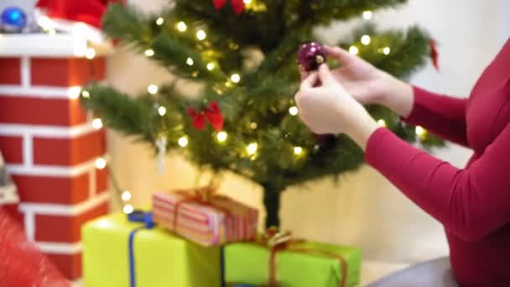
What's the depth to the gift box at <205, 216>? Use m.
1.92 meters
